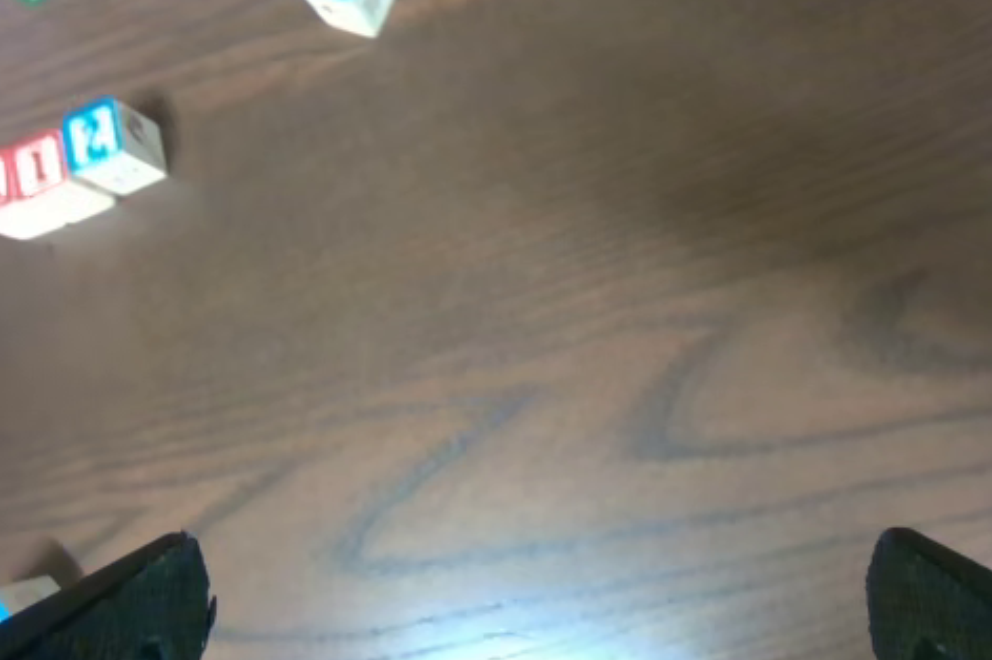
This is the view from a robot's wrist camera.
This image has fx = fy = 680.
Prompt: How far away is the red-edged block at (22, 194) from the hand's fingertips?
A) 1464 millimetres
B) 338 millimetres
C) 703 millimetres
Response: B

